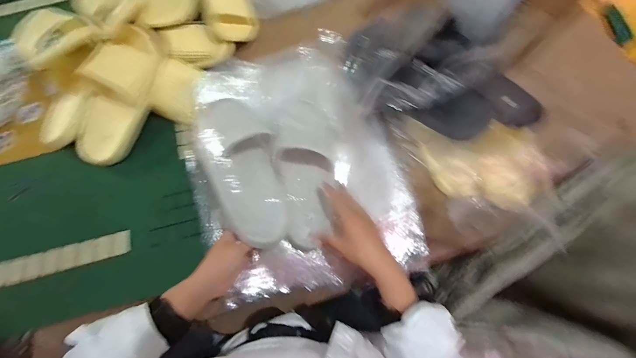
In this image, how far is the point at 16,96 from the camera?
0.56m

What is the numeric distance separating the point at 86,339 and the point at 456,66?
1.964ft

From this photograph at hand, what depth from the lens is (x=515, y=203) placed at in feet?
1.61

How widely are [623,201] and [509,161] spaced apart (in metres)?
0.19

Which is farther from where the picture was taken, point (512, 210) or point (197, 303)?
point (512, 210)

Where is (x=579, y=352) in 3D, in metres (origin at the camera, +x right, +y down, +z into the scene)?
(0.448, 0.297, 0.480)

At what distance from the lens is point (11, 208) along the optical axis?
52.1 cm

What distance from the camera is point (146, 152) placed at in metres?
0.57

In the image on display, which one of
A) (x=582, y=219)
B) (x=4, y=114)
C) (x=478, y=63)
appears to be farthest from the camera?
(x=4, y=114)

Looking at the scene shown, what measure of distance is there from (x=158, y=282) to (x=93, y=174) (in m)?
0.26

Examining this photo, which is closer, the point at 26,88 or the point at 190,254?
the point at 190,254

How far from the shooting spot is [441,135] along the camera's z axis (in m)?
0.53

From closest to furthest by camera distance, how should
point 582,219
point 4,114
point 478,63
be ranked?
point 478,63, point 582,219, point 4,114

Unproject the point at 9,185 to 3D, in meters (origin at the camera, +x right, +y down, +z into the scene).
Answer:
(-0.580, 0.013, 0.527)

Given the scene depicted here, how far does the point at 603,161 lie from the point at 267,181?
1.856 feet

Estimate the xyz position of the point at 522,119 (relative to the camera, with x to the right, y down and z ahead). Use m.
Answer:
(0.348, -0.101, 0.478)

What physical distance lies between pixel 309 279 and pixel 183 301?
0.649 ft

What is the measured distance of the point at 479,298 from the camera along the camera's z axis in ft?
1.61

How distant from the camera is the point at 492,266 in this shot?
0.49m

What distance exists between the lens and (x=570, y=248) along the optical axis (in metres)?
0.56

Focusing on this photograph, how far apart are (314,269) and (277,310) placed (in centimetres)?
8.8

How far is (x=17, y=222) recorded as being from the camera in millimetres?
522

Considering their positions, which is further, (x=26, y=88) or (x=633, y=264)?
(x=26, y=88)
